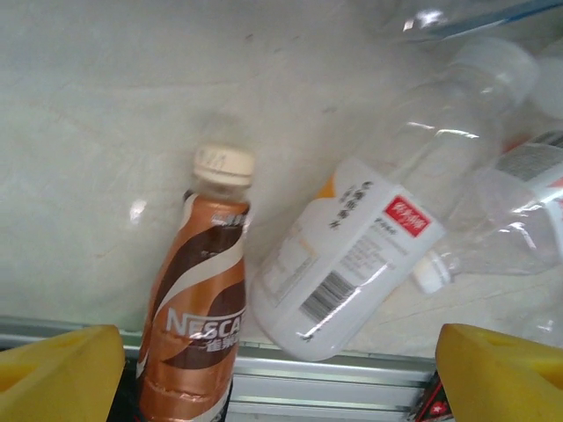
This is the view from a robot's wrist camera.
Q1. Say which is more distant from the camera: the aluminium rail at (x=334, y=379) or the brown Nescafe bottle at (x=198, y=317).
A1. the aluminium rail

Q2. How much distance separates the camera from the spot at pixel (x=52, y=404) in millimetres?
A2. roughly 65 mm

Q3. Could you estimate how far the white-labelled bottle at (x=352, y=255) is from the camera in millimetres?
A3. roughly 166 mm

